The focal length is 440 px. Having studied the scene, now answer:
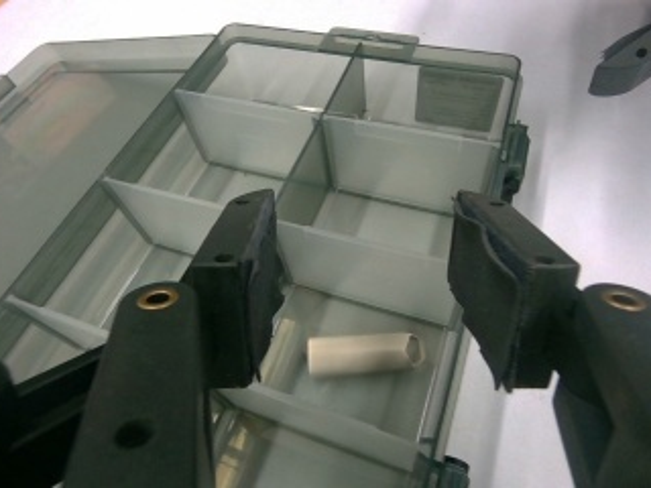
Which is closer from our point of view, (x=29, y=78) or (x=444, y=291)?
(x=444, y=291)

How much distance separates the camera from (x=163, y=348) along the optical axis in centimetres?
6.3

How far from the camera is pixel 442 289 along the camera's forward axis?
13.6 cm

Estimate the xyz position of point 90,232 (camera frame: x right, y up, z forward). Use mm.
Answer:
(-82, 4, 156)

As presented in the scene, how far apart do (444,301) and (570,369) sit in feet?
0.234

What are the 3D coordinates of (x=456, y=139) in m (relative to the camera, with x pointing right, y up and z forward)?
(0.045, 0.036, 0.149)

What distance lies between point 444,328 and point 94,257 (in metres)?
0.128

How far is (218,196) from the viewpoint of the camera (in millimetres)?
201

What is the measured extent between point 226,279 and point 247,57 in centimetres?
16.4

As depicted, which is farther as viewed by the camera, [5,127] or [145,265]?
[5,127]

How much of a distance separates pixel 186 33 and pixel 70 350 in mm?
212

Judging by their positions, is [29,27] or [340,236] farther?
[29,27]

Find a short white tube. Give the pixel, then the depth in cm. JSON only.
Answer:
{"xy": [367, 356], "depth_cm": 14.6}

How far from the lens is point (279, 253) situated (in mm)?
151

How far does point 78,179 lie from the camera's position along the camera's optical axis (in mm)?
216

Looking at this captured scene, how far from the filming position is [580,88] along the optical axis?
21.6cm

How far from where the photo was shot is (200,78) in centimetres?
19.2

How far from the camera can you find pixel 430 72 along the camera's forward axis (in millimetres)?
185
